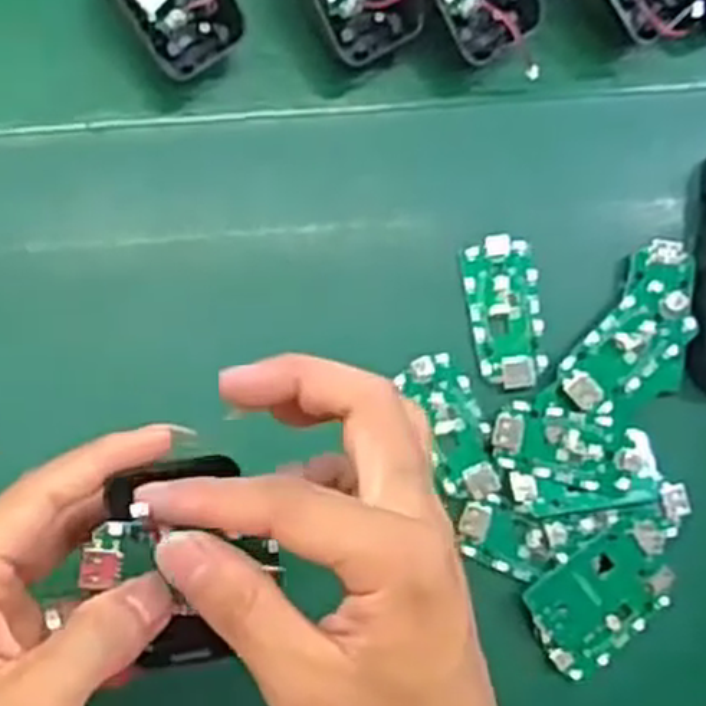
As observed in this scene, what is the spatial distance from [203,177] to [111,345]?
0.083 m

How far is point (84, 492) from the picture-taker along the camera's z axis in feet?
0.985

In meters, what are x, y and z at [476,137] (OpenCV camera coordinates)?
(0.051, -0.091, 0.484)

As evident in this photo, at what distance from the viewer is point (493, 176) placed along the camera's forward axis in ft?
1.583

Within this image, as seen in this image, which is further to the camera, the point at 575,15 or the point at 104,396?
the point at 575,15

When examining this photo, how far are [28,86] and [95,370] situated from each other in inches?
14.67

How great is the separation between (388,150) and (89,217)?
5.18 inches

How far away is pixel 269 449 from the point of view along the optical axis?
429 mm

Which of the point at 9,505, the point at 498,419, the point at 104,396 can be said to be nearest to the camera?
the point at 9,505

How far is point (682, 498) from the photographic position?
1.556 feet

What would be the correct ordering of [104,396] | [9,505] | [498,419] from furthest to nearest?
[498,419]
[104,396]
[9,505]

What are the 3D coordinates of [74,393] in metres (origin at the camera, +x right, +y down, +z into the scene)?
(-0.114, 0.016, 0.417)

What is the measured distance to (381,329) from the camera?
45.7 cm

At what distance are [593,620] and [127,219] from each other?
0.263 meters

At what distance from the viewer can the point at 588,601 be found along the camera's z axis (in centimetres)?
45.6

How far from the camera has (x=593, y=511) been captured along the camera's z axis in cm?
46.4

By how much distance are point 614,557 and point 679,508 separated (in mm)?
37

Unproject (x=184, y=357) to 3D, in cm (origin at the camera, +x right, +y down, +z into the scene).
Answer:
(-6.9, 0.2, 42.4)

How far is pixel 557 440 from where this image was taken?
46.3 cm

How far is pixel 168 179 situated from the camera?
17.56 inches

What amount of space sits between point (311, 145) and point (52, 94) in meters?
0.340

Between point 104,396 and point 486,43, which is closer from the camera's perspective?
point 104,396

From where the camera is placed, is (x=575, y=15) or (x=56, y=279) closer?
(x=56, y=279)
